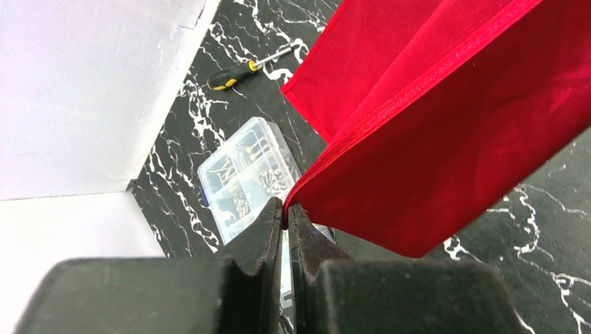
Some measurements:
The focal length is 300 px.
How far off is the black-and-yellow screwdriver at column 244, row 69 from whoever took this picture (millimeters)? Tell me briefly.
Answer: 416 millimetres from the camera.
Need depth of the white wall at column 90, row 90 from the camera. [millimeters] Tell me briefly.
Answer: About 466 millimetres.
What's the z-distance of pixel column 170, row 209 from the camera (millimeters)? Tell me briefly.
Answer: Around 544 millimetres.
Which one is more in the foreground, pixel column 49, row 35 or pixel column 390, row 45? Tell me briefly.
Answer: pixel column 390, row 45
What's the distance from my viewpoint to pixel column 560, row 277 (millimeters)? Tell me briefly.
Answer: Estimated at 233 millimetres.
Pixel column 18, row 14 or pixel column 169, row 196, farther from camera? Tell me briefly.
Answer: Pixel column 169, row 196, by depth.
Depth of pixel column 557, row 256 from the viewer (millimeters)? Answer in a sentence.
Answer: It's about 234 millimetres away.
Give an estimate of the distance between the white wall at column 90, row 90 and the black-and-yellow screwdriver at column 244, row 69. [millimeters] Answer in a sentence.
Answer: I get 254 millimetres.
